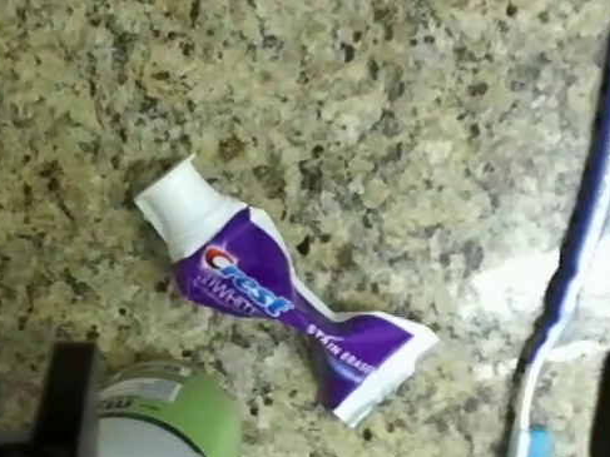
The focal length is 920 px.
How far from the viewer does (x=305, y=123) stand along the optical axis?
38.0 centimetres

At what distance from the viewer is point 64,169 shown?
15.10 inches

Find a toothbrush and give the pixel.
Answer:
(579, 247)

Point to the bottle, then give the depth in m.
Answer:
(203, 413), 0.322 m

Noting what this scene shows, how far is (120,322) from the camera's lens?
38.7cm

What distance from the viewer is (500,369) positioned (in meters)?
0.386

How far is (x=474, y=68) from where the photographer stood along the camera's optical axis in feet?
1.238

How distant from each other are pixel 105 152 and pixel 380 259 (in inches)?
4.83

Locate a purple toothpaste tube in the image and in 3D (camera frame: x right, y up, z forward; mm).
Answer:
[272, 284], at (-13, -22, 355)

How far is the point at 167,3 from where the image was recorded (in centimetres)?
37.8

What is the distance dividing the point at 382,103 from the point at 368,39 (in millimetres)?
26

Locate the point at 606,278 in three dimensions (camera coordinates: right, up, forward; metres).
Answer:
(0.118, -0.020, 0.384)

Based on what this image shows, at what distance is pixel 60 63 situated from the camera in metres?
0.381

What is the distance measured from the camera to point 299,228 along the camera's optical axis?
15.05 inches

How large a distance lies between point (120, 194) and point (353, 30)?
0.116 meters

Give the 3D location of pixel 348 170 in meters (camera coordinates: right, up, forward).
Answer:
(0.017, 0.023, 0.381)

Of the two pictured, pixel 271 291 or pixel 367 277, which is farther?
pixel 367 277

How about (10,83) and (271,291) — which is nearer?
(271,291)

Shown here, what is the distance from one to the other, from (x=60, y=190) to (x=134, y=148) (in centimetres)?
3.7
